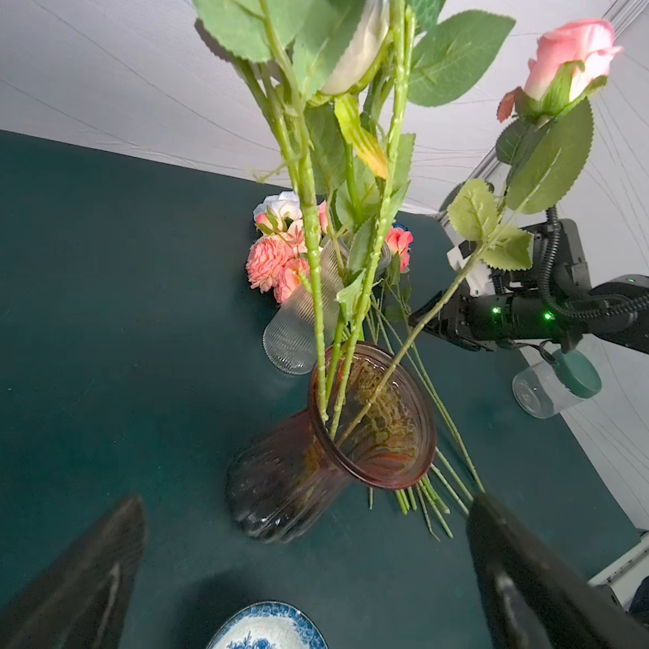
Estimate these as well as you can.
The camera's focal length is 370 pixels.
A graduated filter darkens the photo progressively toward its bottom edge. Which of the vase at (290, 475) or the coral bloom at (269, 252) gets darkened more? The vase.
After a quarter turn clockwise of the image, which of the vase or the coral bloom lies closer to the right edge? The coral bloom.
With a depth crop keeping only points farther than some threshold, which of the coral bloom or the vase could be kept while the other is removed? The coral bloom.
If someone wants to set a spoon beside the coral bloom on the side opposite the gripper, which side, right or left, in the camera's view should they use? Left.
